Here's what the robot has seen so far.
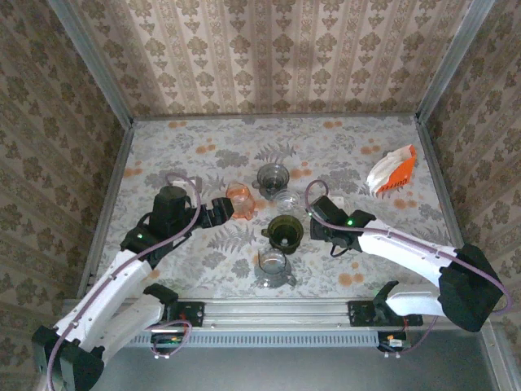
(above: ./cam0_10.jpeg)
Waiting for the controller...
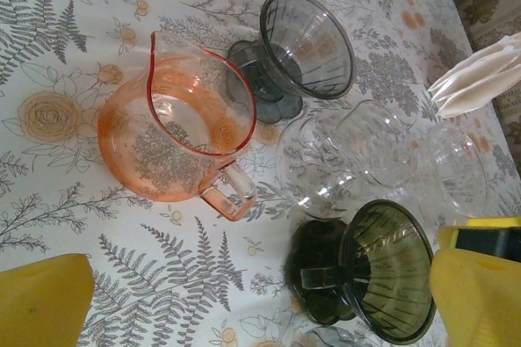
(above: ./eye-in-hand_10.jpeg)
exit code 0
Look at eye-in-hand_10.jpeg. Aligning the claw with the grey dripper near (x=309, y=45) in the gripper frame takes 5.1 cm right and 1.0 cm up.
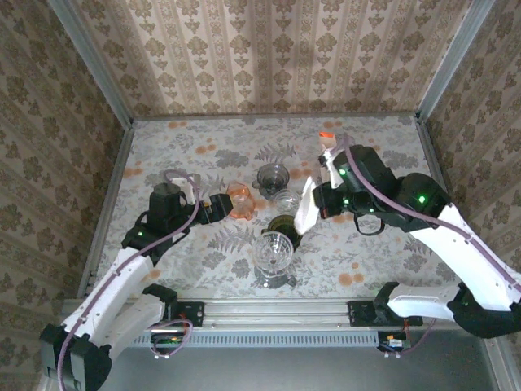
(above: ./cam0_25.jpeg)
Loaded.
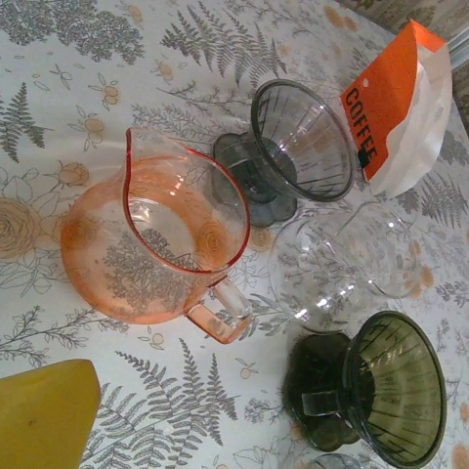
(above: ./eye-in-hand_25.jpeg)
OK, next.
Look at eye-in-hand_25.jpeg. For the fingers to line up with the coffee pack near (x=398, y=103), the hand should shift 12.8 cm right.
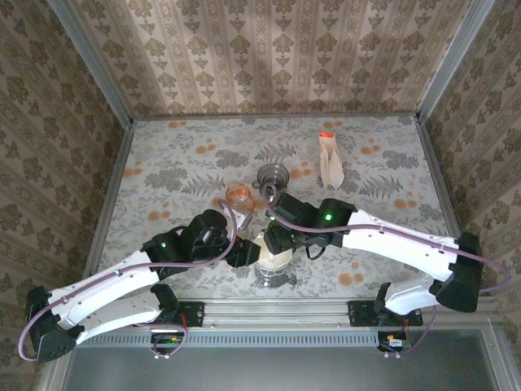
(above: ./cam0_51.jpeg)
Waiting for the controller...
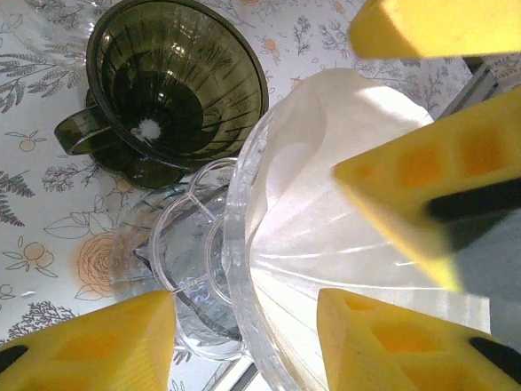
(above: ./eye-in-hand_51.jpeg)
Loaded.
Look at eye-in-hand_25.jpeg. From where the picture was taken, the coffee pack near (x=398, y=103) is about 41.7 cm away.
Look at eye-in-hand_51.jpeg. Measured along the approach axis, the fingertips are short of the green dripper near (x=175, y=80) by 17.9 cm.
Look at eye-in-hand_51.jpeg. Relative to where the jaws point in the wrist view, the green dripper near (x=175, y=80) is 2.8 cm up.
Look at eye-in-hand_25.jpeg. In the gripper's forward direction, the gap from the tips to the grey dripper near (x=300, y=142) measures 27.4 cm.
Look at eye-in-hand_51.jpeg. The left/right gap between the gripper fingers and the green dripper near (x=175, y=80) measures 4.8 cm left.
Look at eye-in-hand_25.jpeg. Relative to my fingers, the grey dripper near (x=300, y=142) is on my right.
